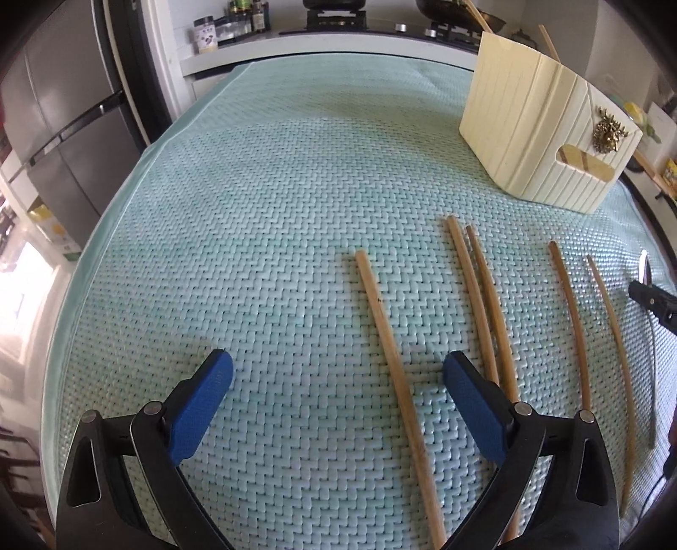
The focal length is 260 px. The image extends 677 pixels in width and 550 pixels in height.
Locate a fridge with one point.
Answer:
(63, 118)

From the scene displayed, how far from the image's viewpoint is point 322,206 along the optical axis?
0.541ft

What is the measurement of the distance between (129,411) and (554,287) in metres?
0.271

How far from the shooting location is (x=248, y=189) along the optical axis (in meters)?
0.175

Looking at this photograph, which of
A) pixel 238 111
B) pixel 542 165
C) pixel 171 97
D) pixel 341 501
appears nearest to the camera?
pixel 341 501

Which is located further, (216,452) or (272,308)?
(272,308)

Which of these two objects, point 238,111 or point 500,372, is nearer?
point 500,372

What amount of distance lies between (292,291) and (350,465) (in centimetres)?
8.9

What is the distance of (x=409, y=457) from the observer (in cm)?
9.0

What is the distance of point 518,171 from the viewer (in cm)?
15.7

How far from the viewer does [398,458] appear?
90 millimetres

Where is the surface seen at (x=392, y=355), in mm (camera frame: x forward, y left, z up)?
(114, -26, -34)

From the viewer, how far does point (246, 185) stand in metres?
0.178

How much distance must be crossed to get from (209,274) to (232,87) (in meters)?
0.391

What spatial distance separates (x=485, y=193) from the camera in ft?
0.586

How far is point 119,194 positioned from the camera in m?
0.188

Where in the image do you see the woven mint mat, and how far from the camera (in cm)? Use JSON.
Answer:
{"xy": [262, 203], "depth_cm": 16.8}

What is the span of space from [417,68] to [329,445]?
618mm

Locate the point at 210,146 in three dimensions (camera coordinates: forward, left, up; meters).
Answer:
(0.213, 0.125, 0.133)
